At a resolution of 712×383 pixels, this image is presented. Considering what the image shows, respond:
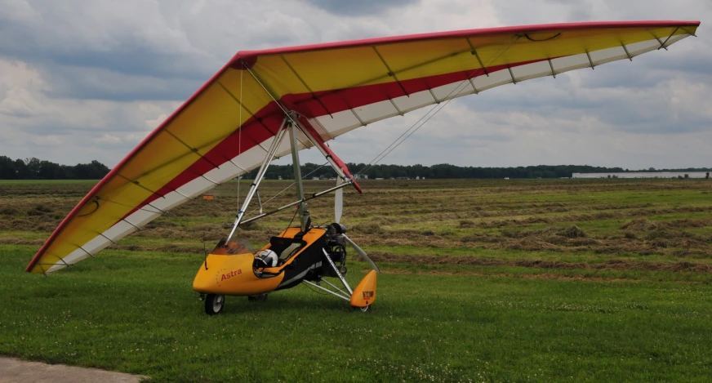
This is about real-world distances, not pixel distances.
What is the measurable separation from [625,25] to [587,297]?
6211 mm

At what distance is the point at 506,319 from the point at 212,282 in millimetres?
4453

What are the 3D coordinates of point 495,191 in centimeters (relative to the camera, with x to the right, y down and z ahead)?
(1587, 0, 7025)

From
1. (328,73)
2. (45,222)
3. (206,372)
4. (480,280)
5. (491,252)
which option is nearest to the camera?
(206,372)

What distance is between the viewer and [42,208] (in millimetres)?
34438

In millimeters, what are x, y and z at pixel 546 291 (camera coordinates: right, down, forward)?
(4111, 2148, 13289)

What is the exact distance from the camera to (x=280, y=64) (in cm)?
911

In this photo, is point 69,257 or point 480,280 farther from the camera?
point 480,280

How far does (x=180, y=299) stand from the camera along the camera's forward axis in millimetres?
10883

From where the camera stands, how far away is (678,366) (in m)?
6.80

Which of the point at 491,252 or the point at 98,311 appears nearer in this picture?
the point at 98,311

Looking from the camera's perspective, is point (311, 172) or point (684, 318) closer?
point (684, 318)

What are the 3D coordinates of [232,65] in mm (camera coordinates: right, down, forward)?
(-1777, -1806, 8852)

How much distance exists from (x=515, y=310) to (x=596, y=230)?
726 inches

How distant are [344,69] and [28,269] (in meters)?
6.51

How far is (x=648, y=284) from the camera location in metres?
14.2

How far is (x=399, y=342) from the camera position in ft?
25.2

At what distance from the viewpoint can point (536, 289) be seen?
13586 mm

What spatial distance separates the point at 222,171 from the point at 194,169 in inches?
31.8

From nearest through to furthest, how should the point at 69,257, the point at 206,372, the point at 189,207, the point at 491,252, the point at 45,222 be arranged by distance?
1. the point at 206,372
2. the point at 69,257
3. the point at 491,252
4. the point at 45,222
5. the point at 189,207

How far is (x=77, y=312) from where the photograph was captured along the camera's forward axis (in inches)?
373

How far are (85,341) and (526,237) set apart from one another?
19.7 meters

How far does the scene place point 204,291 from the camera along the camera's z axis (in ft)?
28.3
